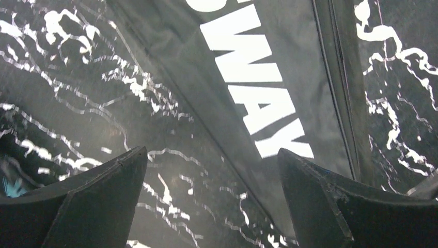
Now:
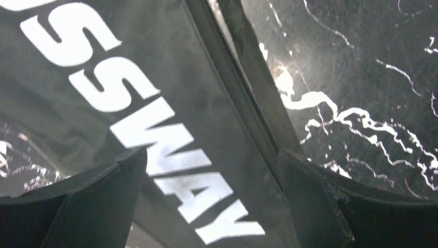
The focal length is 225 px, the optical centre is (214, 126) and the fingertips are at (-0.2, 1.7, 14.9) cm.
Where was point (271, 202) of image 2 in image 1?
[327, 126]
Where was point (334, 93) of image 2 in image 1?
[403, 30]
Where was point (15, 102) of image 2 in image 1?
out of view
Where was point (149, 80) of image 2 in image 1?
out of view
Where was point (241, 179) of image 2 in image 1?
[305, 99]
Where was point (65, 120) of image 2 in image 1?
[162, 12]
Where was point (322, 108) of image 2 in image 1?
[388, 43]
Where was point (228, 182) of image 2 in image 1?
[292, 101]
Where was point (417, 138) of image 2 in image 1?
out of view
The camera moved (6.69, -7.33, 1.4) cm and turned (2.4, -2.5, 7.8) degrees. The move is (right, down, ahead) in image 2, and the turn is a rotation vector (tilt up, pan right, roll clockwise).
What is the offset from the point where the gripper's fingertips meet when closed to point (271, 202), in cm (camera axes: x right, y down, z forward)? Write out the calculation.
Same point in image 1: (327, 126)
Lens distortion: small
Without the rotation = (327, 126) rotated by (-2.4, 2.5, -7.8) degrees = (339, 119)
Disparity in y = 119 - 202 = -83 px
Pixels from centre = 119 - 126 = -7 px
Depth = (focal length * move down - pixels from centre * move ahead) / disparity = (225 * (-7.33) - (-7) * 1.4) / (-83) = (-1649.25 - (-9.8)) / (-83) = -1639.45 / (-83) = 19.8 cm
Right of the camera = (x - centre x) * depth / focal length = (271 - 214) * 19.8 / 225 = 5.0 cm
Down from the camera = (y - centre y) * depth / focal length = (202 - 126) * 19.8 / 225 = 6.7 cm
Offset = (right, down, depth) - fingertips = (5.0, 6.7, 19.8) - (-0.2, 1.7, 14.9) = (5.2, 5.0, 4.9) cm
Between the fingers? no
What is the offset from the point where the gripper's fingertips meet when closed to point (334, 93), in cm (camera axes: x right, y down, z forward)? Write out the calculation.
Same point in image 1: (403, 30)
Lens distortion: small
Without the rotation = (403, 30) rotated by (-2.4, 2.5, -7.8) degrees = (402, 12)
Disparity in y = 12 - 93 = -81 px
Pixels from centre = 12 - 126 = -114 px
Depth = (focal length * move down - pixels from centre * move ahead) / disparity = (225 * (-7.33) - (-114) * 1.4) / (-81) = (-1649.25 - (-159.6)) / (-81) = -1489.65 / (-81) = 18.4 cm
Right of the camera = (x - centre x) * depth / focal length = (334 - 214) * 18.4 / 225 = 9.8 cm
Down from the camera = (y - centre y) * depth / focal length = (93 - 126) * 18.4 / 225 = -2.7 cm
Offset = (right, down, depth) - fingertips = (9.8, -2.7, 18.4) - (-0.2, 1.7, 14.9) = (10.0, -4.4, 3.5) cm
Between the fingers? no
